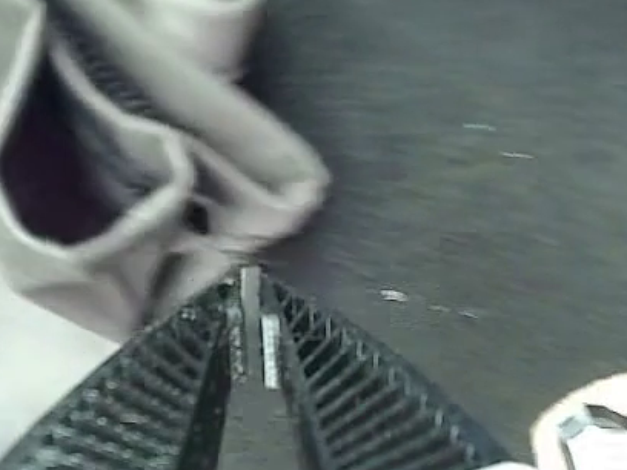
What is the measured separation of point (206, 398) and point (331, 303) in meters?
0.080

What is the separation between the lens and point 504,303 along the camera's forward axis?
0.594 feet

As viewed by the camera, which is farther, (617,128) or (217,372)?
(617,128)

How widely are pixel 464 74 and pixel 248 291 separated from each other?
0.240 ft

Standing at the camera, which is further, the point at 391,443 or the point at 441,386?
the point at 441,386

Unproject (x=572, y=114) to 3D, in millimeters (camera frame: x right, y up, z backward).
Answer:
(61, 28, -162)

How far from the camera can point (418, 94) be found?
162 mm

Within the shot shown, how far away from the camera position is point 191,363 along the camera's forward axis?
0.108 m

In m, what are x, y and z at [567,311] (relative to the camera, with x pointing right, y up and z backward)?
(0.066, -0.020, -0.181)

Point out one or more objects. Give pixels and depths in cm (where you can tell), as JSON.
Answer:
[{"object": "gray shirt", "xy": [33, 115]}, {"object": "counter", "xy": [572, 52], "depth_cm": 15.7}]

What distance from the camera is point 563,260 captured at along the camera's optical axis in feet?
0.577

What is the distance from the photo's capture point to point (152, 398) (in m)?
0.099

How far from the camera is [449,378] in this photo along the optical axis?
19.0 cm

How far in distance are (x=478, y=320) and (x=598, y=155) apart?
51mm

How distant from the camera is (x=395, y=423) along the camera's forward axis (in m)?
0.097

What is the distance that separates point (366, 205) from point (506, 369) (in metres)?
0.060

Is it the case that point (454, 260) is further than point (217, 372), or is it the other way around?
point (454, 260)

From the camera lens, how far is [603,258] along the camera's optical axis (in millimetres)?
175
